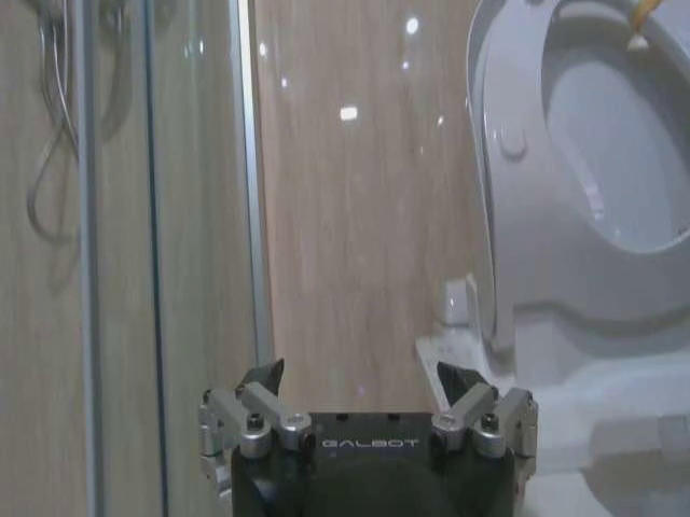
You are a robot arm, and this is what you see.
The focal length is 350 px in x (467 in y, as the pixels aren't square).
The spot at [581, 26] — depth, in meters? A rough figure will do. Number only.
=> 0.53
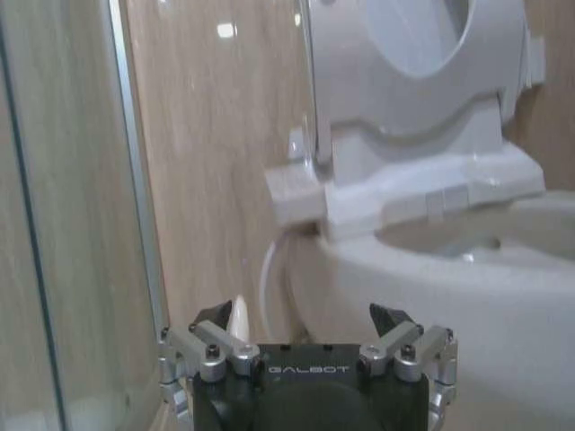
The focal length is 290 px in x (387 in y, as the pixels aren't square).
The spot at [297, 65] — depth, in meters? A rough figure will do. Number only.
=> 0.83
